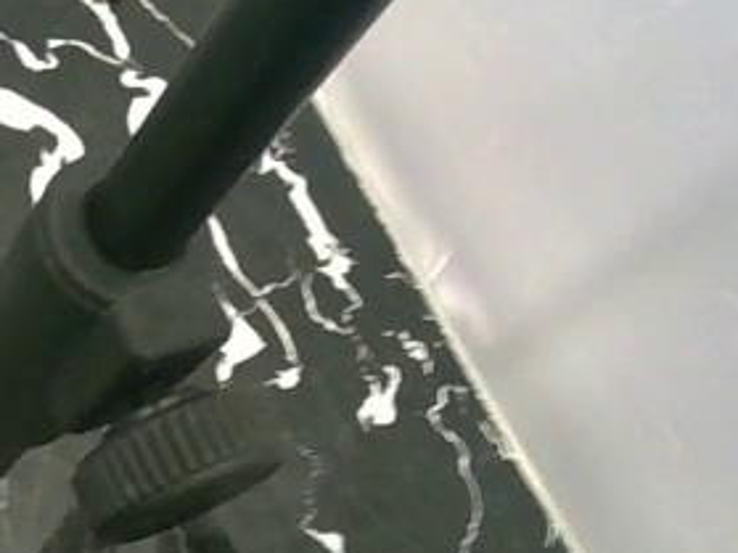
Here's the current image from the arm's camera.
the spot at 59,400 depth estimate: 11.7 centimeters.
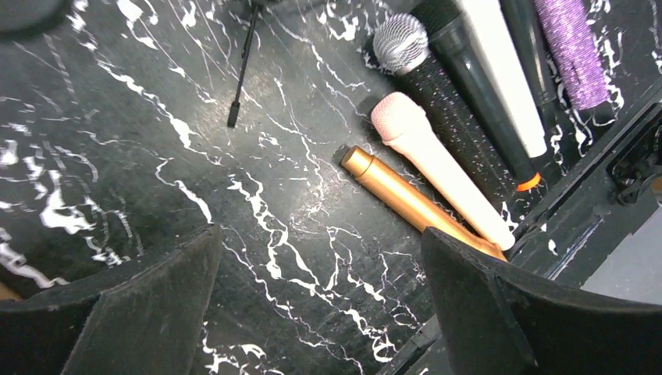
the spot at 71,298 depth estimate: 6.8 centimeters.
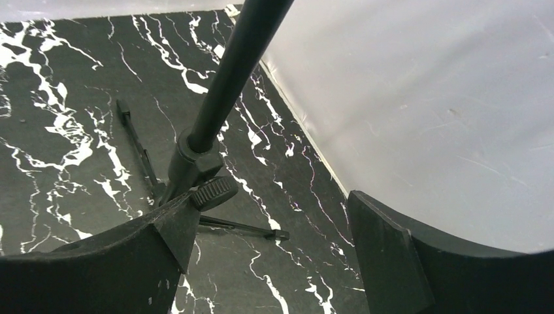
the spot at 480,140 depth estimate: 26.4 centimeters.
